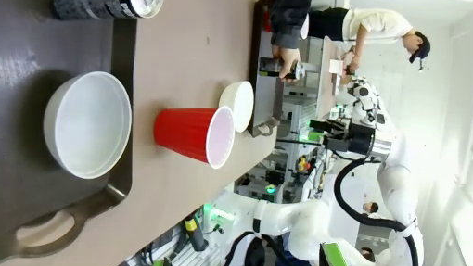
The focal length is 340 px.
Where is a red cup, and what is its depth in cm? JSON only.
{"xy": [198, 133], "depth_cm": 48.3}
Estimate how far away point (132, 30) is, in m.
0.399
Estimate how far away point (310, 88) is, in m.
2.536
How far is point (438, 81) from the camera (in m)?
4.206
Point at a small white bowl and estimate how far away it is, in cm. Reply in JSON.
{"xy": [237, 95], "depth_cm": 70.2}
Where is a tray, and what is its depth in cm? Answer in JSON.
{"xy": [5, 55], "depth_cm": 26.2}
